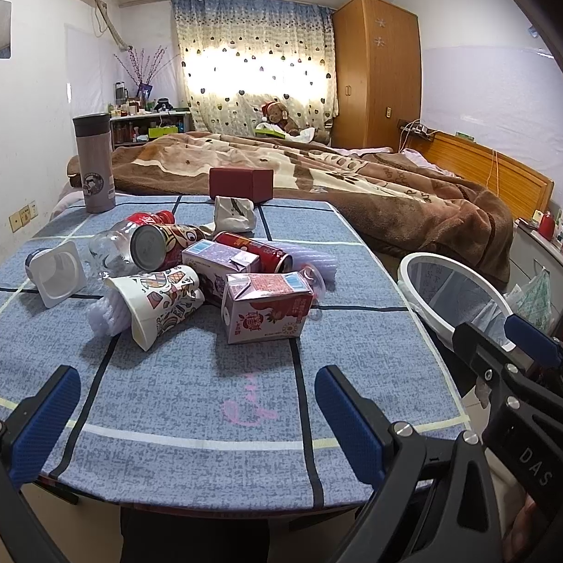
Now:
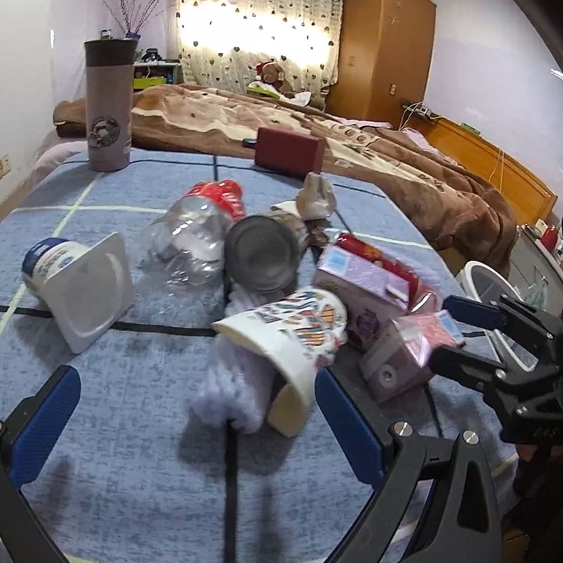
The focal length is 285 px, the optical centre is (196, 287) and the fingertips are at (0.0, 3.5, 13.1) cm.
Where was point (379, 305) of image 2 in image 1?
[223, 270]
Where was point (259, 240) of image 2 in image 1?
[145, 239]
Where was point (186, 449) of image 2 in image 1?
[85, 351]
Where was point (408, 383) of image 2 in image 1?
[246, 324]
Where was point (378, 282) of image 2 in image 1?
[224, 256]
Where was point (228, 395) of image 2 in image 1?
[100, 312]
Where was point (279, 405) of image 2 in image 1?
[133, 324]
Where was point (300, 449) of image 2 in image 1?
[152, 360]
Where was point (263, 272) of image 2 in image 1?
[148, 258]
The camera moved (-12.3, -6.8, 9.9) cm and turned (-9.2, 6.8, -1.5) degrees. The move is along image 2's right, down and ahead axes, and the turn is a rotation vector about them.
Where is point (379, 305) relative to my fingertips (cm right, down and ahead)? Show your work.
In image 1: (223, 270)
Lens distortion: too large to triangulate
Depth ≈ 15.3 cm
Right of the camera ≈ 11.7 cm
Down from the camera ≈ 1.2 cm
From the fingertips = (right, down, depth) - fingertips = (11.7, 1.2, 15.3) - (0.0, 3.5, 13.1) = (11.7, -2.3, 2.2) cm
Would the fingertips close on that exact spot? no
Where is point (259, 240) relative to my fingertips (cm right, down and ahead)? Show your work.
In image 1: (145, 239)
Lens distortion: small
Without the rotation = (145, 239) rotated by (9.2, -6.8, 1.5) degrees = (108, 186)
Shift in x = 108 - 259 = -151 px
Pixels from centre = 108 - 196 = -88 px
Depth = (focal length · move right - pixels from centre · move ahead) / shift = (285 · (-12.3) - (-88) · 9.9) / (-151) = (-3505.5 - (-871.2)) / (-151) = -2634.3 / (-151) = 17.4 cm
Right of the camera ≈ 4.0 cm
Down from the camera ≈ -3.0 cm
From the fingertips = (right, down, depth) - fingertips = (4.0, -3.0, 17.4) - (0.0, 3.5, 13.1) = (4.0, -6.5, 4.3) cm
Would the fingertips close on that exact spot? no
